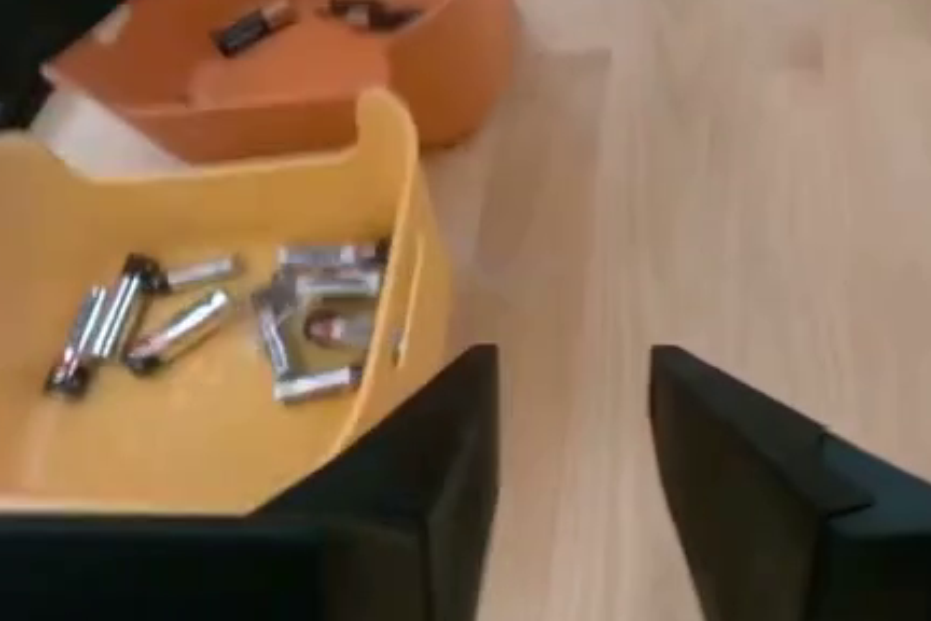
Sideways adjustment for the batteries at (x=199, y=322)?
Left by 5.6 inches

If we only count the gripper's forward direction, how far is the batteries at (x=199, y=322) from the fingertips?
About 6.5 inches

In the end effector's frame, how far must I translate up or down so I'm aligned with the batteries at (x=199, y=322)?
Down by 2.6 inches

